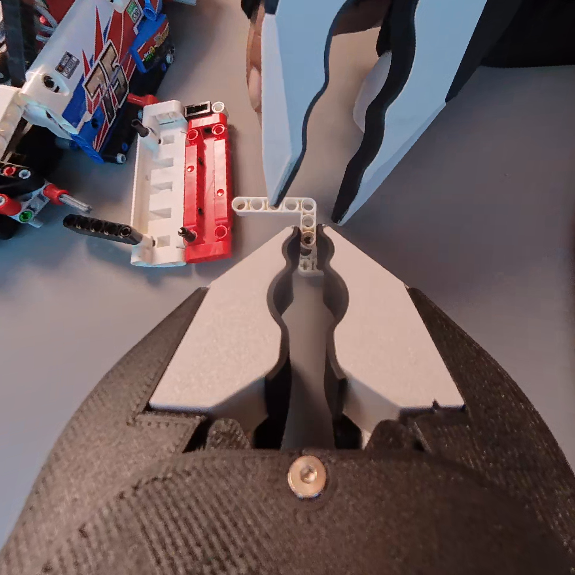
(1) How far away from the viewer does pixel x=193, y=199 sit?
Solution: approx. 17.0 cm
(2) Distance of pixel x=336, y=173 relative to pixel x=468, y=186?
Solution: approx. 8.1 cm
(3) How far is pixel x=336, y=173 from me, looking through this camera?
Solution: approx. 18.4 cm
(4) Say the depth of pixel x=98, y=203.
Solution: approx. 18.0 cm
